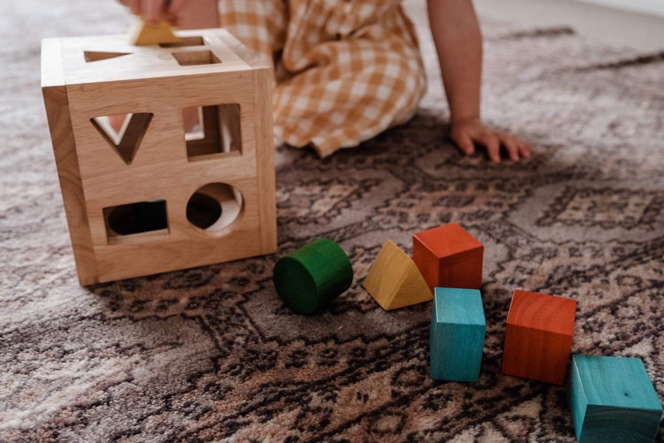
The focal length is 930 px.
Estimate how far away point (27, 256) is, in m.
0.619
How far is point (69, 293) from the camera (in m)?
0.583
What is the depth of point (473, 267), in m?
0.582
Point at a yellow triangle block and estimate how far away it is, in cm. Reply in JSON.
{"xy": [396, 279], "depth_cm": 56.9}
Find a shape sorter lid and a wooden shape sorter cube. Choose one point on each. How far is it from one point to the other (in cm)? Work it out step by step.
Shape sorter lid: at (141, 58), depth ≈ 58.0 cm
Wooden shape sorter cube: at (161, 150), depth ≈ 56.7 cm
Gap across the image ≈ 6.0 cm
Depth gap = 58.0 - 56.7 = 1.3 cm
Total distance = sqrt(gap across the image^2 + depth gap^2) = sqrt(6.0^2 + 1.3^2) = 6.1 cm
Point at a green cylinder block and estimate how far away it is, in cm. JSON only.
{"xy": [313, 276], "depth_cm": 54.8}
